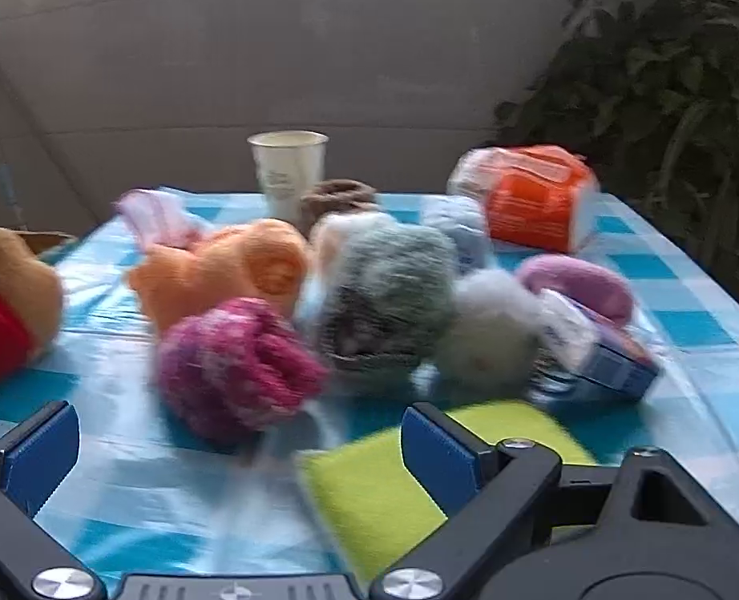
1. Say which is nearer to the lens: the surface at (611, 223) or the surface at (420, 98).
It's the surface at (611, 223).
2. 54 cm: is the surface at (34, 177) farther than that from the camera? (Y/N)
Y.
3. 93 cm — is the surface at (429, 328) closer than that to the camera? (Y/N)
Y.
